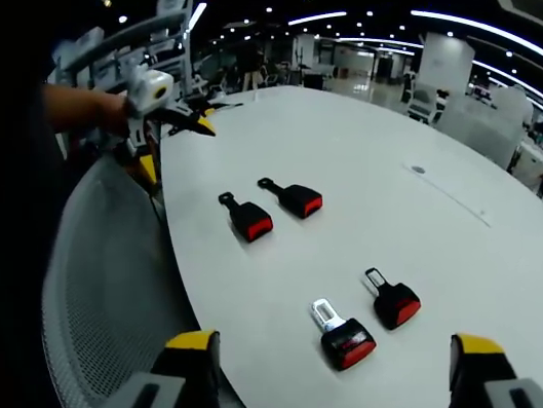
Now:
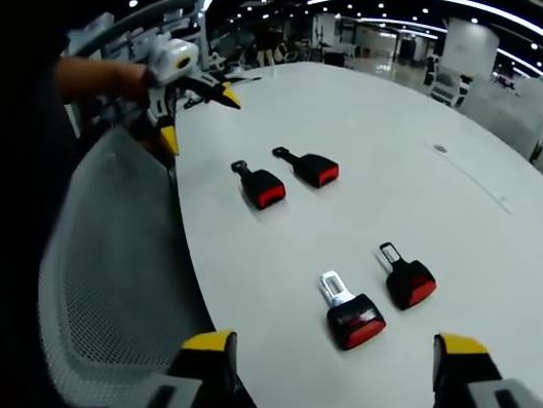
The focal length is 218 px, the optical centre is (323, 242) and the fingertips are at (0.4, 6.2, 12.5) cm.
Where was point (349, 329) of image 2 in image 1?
[343, 351]
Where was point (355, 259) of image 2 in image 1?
[342, 285]
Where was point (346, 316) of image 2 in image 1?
[339, 339]
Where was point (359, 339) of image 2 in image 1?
[353, 360]
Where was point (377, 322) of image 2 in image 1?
[368, 343]
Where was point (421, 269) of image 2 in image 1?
[405, 291]
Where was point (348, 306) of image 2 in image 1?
[340, 331]
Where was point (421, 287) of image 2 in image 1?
[406, 307]
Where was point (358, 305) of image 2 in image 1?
[349, 329]
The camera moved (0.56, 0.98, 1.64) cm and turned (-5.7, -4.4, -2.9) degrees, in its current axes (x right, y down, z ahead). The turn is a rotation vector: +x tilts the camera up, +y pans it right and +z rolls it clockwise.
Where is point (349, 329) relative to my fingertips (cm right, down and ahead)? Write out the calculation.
Match in image 1: (343, 351)
Lens distortion: small
Corrected for the turn = (343, 351) rotated by (5.7, 4.4, 2.9) degrees = (354, 327)
Shift in x = 354 − 349 = 5 px, too small to triangulate
Estimated depth ≈ 19.7 cm
Right of the camera ≈ 2.5 cm
Down from the camera ≈ 8.3 cm
Offset = (right, down, depth) − fingertips = (2.5, 8.3, 19.7) − (0.4, 6.2, 12.5) = (2.1, 2.1, 7.2) cm
Between the fingers? no
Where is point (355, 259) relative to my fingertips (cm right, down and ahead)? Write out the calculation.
Match in image 1: (342, 285)
Lens distortion: small
Corrected for the turn = (342, 285) rotated by (5.7, 4.4, 2.9) degrees = (357, 264)
Shift in y = 264 − 259 = 5 px, too small to triangulate
Estimated depth ≈ 27.3 cm
Right of the camera = (x − centre x) × depth ÷ focal length = (355 − 323) × 27.3 ÷ 218 = 4.0 cm
Down from the camera = (y − centre y) × depth ÷ focal length = (259 − 242) × 27.3 ÷ 218 = 2.1 cm
Offset = (right, down, depth) − fingertips = (4.0, 2.1, 27.3) − (0.4, 6.2, 12.5) = (3.6, -4.1, 14.8) cm
Between the fingers? no
